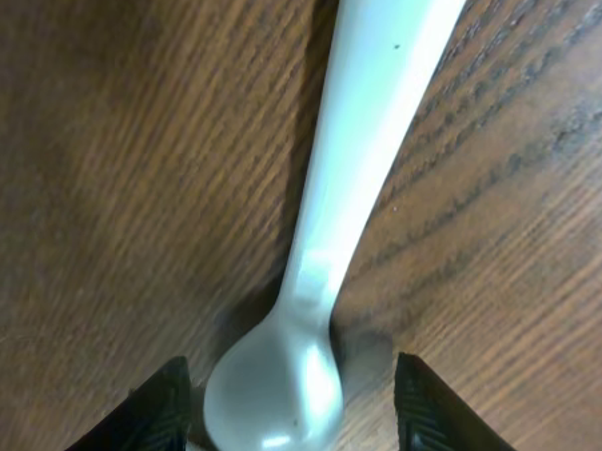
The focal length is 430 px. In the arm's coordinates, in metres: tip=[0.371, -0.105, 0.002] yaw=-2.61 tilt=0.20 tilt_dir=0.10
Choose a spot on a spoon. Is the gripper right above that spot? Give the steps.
Spoon: at (272, 407)
Where the gripper would land: (285, 364)
Gap right in the image: about -0.003 m
Gap up in the image: about -0.012 m
Image right, in the arm's axes = (cos(yaw), sin(yaw)) = (cos(-2.61), sin(-2.61)) = (-0.862, -0.507)
Image up, in the arm's axes = (-sin(yaw), cos(yaw)) = (0.507, -0.862)
Move = gap right * image right + gap up * image up = -0.003 * (-0.862, -0.507) + (-0.012) * (0.507, -0.862) = (-0.003, 0.012) m
Goal = tip + move = (0.371, -0.105) + (-0.003, 0.012) = (0.368, -0.093) m
Distance to move = sqrt((-0.003)^2 + 0.012^2) = 0.012 m
Lined up (within 0.02 m)? 0.012 < 0.02, so yes
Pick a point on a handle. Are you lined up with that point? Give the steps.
Handle: at (397, 18)
Where the gripper would land: (285, 364)
Gap right in the image: about 0.018 m
Gap up in the image: about 0.073 m
Image right, in the arm's axes = (cos(yaw), sin(yaw)) = (cos(-2.61), sin(-2.61)) = (-0.862, -0.507)
Image up, in the arm's axes = (-sin(yaw), cos(yaw)) = (0.507, -0.862)
Move = gap right * image right + gap up * image up = 0.018 * (-0.862, -0.507) + 0.073 * (0.507, -0.862) = (0.021, -0.072) m
Goal = tip + move = (0.371, -0.105) + (0.021, -0.072) = (0.392, -0.177) m
Distance to move = sqrt(0.021^2 + (-0.072)^2) = 0.075 m
Lined up (within 0.02 m)? 0.075 >= 0.02, so no
